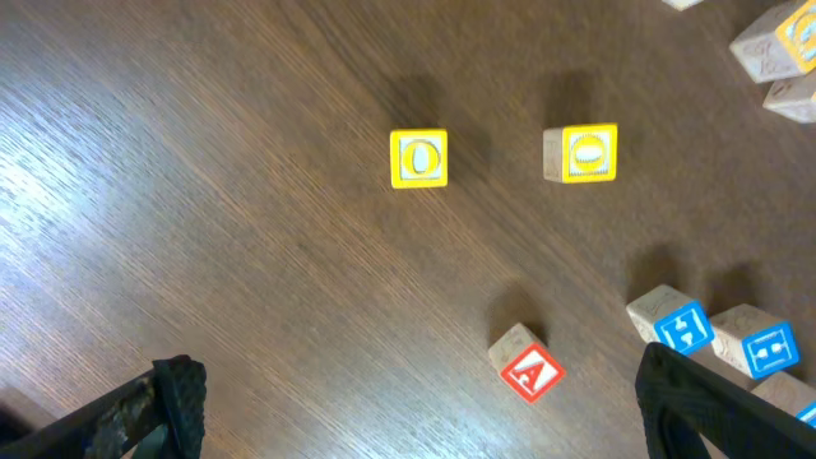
Input: If the two objects switched spots, which would shift left in the camera's view, the block at column 579, row 145 or the cube at column 755, row 343?
[A] the cube
[B] the block
Output: A
Input: If this image were mirrored top-to-bottom, would the block at column 579, row 145 then be to the left or right of the cube at column 755, row 343?
[A] right
[B] left
Output: B
